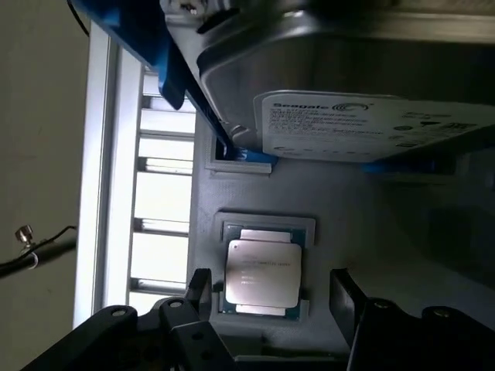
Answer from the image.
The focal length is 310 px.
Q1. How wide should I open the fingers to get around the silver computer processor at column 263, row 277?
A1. 4.1 centimeters

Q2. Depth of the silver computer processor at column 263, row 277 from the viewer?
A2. 17.0 centimeters

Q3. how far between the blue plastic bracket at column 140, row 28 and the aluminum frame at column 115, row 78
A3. 17.0 centimeters

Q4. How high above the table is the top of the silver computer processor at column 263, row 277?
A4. 1.5 centimeters

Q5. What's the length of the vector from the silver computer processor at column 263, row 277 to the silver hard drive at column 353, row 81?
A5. 13.4 centimeters

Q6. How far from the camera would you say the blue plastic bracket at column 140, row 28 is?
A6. 4.7 centimeters

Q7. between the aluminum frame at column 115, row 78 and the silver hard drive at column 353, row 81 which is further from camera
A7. the aluminum frame

